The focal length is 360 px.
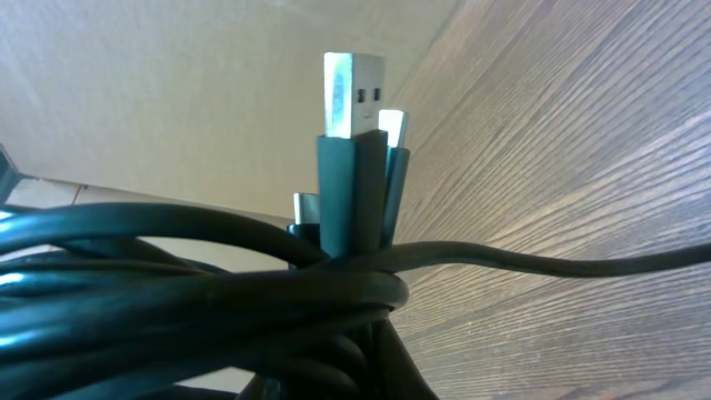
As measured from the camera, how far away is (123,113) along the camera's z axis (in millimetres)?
727

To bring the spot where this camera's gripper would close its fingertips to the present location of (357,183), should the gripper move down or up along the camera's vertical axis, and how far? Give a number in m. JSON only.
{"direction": "up", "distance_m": 0.038}

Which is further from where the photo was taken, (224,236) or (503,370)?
(503,370)

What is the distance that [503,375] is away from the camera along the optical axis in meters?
0.38

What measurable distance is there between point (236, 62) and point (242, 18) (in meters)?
0.09

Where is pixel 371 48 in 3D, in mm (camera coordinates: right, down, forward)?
(33, -261, 628)

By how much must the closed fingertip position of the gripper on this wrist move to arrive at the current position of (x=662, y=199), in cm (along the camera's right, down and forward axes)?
(23.6, -3.4, 17.7)

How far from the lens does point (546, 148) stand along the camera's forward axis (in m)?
0.38

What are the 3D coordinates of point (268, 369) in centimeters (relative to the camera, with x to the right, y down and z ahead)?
(-1.5, 3.1, 6.4)

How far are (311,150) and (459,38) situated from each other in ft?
1.39

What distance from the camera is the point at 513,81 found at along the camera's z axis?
431mm

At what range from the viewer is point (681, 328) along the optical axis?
250mm

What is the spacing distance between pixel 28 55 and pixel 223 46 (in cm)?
32.8

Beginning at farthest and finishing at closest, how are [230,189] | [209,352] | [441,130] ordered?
[230,189]
[441,130]
[209,352]

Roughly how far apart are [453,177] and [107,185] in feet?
2.96

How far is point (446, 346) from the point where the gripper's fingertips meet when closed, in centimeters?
42.6

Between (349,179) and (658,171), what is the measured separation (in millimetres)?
308

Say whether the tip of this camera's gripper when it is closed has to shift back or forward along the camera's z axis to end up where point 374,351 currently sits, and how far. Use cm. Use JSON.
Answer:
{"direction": "back", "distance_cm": 2.5}

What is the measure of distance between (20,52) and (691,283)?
914mm

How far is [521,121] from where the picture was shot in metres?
0.41

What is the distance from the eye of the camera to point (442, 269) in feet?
1.65

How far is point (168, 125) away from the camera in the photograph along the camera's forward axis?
761 millimetres

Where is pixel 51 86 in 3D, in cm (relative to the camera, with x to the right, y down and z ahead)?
(-55.5, -20.7, 65.9)

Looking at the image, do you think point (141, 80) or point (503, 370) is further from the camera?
point (141, 80)

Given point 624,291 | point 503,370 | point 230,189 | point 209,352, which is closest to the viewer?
point 209,352

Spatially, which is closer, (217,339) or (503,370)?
(217,339)

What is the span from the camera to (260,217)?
44.51 inches
